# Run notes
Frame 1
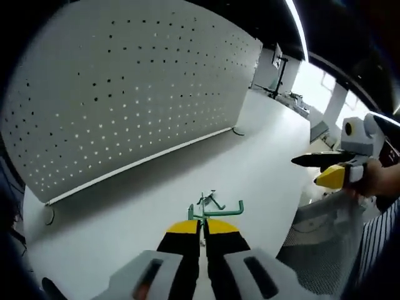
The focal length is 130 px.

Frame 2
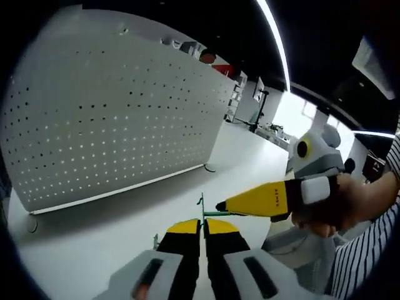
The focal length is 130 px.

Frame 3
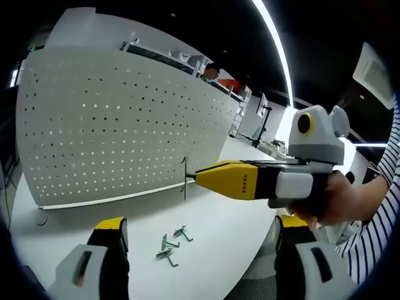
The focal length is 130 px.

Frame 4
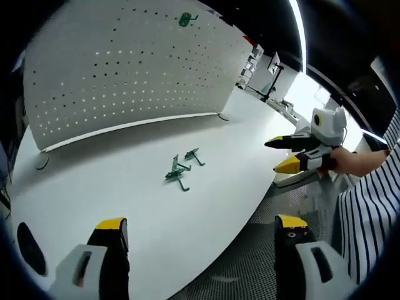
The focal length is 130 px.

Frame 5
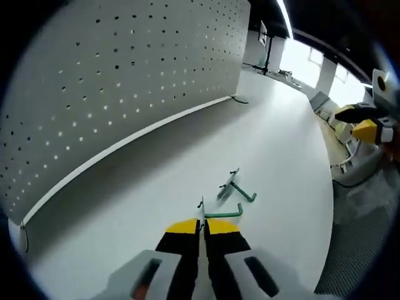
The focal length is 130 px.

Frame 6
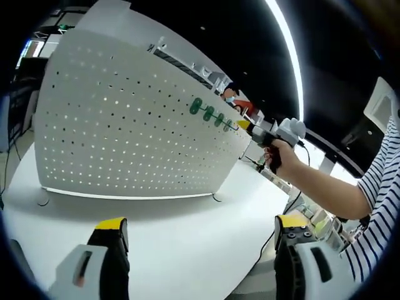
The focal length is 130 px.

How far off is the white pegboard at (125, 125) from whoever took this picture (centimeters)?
23.9
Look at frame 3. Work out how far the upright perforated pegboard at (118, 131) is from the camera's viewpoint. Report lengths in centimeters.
24.6
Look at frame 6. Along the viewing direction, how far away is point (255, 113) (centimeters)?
448.0
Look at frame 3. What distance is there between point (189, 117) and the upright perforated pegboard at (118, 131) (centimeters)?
20.0
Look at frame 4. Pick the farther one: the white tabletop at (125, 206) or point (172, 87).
point (172, 87)
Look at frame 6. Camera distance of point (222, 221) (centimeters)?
46.2
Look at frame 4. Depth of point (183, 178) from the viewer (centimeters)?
27.1
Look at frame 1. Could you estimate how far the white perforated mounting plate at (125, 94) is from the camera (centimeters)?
18.4
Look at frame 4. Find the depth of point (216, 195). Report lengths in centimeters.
26.7
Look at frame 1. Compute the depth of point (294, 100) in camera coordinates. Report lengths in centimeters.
247.2
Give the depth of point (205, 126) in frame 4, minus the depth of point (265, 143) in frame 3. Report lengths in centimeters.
-286.0
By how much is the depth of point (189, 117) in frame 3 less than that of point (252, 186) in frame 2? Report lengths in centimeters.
16.2
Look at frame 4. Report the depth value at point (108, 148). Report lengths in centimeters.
25.0
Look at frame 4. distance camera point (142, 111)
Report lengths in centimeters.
32.7
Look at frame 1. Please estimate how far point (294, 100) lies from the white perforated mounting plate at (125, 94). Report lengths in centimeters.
358.4
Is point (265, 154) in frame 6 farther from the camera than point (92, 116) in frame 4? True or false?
True
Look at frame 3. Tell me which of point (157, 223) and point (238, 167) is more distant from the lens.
point (157, 223)
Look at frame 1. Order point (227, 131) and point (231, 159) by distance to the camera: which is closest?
point (231, 159)
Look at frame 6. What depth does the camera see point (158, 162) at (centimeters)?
34.2
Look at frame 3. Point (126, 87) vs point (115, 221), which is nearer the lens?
point (115, 221)
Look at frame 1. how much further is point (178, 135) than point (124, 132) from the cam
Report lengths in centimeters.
11.7
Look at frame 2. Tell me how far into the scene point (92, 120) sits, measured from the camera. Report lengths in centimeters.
18.0
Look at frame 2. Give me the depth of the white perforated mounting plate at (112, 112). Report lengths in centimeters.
20.6
